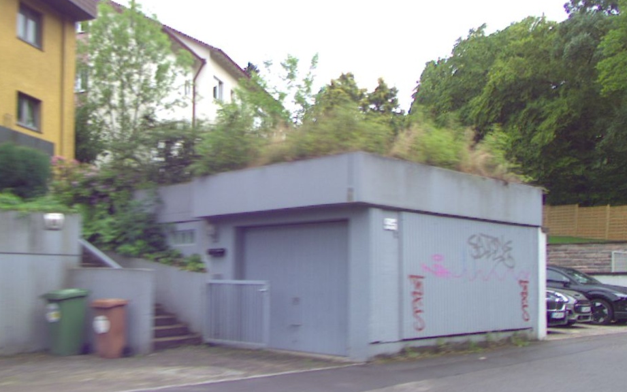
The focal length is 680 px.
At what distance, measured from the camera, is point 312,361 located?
9963mm

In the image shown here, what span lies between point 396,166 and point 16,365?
653 cm

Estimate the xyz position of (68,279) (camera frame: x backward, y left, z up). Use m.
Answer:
(-11.42, 4.32, -1.40)

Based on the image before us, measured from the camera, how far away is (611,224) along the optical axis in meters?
38.6

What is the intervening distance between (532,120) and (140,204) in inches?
1250

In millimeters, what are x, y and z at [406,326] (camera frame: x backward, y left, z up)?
(-11063, -1438, -1981)

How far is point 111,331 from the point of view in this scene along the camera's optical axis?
1018cm

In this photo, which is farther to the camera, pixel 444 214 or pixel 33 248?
pixel 444 214

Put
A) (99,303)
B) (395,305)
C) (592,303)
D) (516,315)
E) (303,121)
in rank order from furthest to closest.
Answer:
(592,303), (516,315), (303,121), (395,305), (99,303)

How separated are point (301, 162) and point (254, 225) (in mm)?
1896

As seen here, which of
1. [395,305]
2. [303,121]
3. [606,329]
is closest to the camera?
[395,305]

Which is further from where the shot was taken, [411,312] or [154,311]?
[154,311]

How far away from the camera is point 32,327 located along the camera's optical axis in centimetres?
1081

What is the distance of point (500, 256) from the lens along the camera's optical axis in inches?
528

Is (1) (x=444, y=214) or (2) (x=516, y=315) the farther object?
(2) (x=516, y=315)

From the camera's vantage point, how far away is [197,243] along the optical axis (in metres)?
13.0

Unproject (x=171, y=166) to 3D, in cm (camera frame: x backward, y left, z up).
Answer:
(-1369, 289, 61)

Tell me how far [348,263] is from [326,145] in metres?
1.86

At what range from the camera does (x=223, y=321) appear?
39.5ft

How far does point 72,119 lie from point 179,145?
9.39 meters

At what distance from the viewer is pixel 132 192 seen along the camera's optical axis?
564 inches

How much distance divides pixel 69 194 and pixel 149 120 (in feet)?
7.92

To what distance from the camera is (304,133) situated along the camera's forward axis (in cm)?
1139
